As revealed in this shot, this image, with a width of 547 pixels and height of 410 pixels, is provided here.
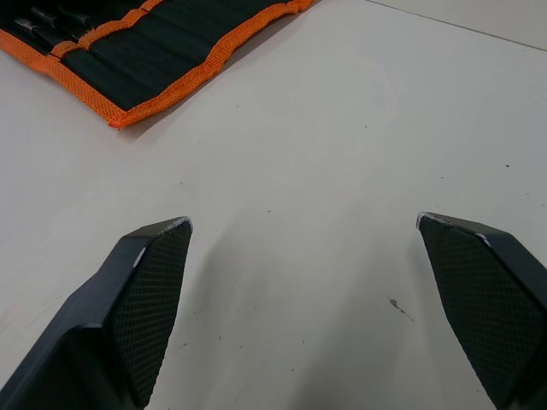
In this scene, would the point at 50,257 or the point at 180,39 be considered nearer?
the point at 50,257

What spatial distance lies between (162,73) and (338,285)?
138mm

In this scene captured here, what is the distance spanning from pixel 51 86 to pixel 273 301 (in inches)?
6.80

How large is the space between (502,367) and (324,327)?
5.2cm

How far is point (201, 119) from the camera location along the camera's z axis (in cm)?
16.9

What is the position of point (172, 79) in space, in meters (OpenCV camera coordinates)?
(-0.052, -0.062, 0.171)

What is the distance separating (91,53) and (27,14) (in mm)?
67

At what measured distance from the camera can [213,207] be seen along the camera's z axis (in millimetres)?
135

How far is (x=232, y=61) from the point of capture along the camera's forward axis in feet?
0.649

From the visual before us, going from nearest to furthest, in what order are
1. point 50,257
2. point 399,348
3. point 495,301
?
point 495,301 < point 399,348 < point 50,257

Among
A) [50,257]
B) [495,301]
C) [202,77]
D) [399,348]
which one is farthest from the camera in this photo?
[202,77]

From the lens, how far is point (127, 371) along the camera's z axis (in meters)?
0.061

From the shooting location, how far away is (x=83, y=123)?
168 mm

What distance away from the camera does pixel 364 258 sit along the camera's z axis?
4.77 inches

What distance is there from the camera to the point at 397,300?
0.369 feet

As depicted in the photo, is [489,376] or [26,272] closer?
[489,376]

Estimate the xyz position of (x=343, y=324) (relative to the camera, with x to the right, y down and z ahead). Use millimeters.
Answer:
(22, 40, 109)

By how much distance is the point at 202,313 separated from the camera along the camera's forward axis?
0.111m

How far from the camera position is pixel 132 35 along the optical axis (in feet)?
0.637

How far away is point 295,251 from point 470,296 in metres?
0.060

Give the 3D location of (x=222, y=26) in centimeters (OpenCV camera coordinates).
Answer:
(-2.9, -10.1, 19.3)

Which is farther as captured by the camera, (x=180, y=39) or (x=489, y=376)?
(x=180, y=39)

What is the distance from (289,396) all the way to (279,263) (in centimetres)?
4.2
